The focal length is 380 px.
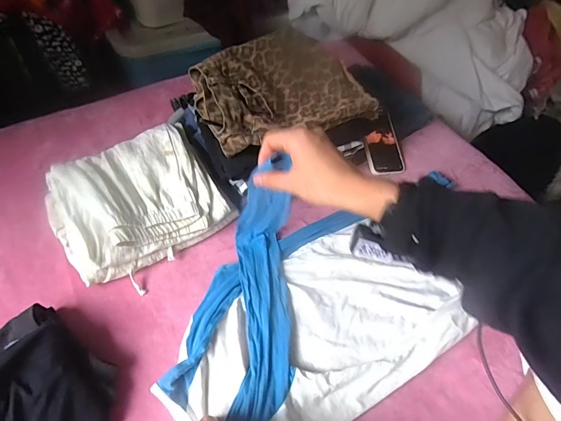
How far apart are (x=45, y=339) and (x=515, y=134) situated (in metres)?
1.70

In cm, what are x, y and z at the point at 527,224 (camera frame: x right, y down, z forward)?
(19.6, 1.1, 30.5)

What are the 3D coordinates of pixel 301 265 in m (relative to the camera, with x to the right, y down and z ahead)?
(0.036, 0.094, 0.651)

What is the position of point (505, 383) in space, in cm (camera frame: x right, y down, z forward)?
(33.6, 25.9, 57.4)

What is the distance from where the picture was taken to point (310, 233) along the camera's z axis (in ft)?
2.26

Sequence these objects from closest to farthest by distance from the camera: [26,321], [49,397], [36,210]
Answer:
[49,397] → [26,321] → [36,210]

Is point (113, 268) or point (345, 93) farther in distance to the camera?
point (345, 93)

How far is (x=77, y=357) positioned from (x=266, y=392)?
0.853ft

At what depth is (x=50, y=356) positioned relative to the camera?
476 millimetres

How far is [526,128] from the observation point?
58.82 inches

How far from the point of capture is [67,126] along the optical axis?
2.708 ft

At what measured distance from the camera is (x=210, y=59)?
644mm

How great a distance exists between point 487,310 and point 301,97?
1.580ft

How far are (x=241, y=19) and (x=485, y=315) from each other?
3.309 feet

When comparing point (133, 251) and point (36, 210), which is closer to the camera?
point (133, 251)

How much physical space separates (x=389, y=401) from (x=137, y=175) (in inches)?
21.48

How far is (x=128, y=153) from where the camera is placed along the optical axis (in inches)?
26.97

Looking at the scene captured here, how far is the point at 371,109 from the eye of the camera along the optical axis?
71.1 cm

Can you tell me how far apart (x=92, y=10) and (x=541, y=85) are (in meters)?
1.56

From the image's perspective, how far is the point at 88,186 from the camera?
627 millimetres

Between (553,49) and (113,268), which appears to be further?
(553,49)

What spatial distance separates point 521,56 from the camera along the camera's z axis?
1.26m

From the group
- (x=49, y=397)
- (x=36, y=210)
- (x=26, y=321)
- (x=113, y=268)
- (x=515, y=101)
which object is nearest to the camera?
(x=49, y=397)
